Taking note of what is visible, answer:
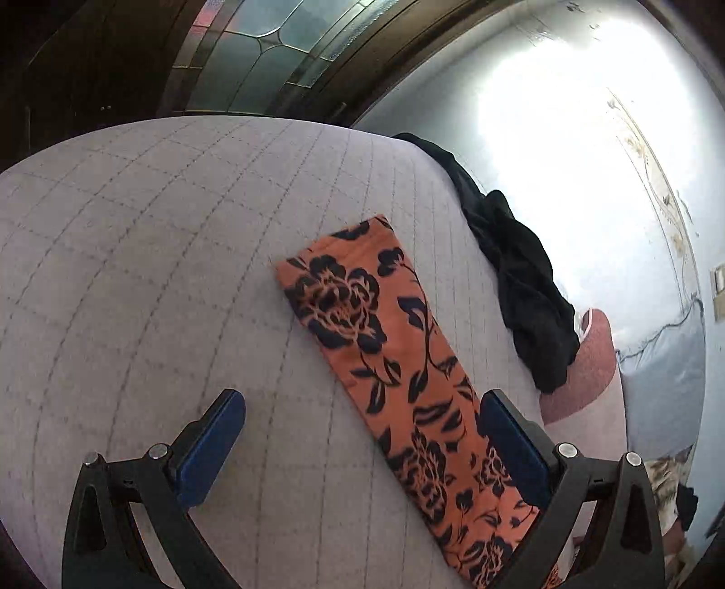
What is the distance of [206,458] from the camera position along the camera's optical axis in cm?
7.1

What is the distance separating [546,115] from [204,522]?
0.946 metres

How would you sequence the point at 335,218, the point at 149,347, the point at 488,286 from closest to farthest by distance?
the point at 149,347 < the point at 335,218 < the point at 488,286

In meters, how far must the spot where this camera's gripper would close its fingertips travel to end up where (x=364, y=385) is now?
0.040

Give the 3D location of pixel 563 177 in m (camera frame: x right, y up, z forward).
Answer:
(0.541, 0.360, 0.540)

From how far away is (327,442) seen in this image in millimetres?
144

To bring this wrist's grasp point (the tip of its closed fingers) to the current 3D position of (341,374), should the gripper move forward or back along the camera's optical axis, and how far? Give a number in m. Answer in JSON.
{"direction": "forward", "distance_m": 0.033}

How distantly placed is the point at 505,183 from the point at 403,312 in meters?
0.671

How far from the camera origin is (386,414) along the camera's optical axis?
0.171 meters

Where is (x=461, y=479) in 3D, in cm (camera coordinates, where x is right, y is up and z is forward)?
(8.3, -13.9, 19.0)

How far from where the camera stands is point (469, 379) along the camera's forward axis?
9.85 inches

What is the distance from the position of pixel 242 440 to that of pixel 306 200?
6.99 inches

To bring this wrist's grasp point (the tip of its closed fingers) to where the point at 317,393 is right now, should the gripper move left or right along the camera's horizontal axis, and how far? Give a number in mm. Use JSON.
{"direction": "left", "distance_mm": 25}

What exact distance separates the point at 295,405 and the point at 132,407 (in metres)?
0.085

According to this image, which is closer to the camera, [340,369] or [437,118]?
[340,369]

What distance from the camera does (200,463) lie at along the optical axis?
6.6cm

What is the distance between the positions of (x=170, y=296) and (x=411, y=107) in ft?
2.986

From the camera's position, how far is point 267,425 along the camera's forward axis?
0.125m

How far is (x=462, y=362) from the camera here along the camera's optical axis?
10.82 inches

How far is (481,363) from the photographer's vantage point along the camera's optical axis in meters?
0.307

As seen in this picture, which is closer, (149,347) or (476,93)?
(149,347)

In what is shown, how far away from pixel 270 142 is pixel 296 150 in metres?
0.028

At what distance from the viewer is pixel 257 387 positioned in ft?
0.427

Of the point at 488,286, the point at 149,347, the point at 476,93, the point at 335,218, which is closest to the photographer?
the point at 149,347

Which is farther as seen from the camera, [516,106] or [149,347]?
[516,106]

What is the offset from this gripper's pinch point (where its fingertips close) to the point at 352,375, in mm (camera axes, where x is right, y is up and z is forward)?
(-5, -4, 36)

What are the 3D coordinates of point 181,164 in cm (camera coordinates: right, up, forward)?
(-12.0, 9.8, 13.8)
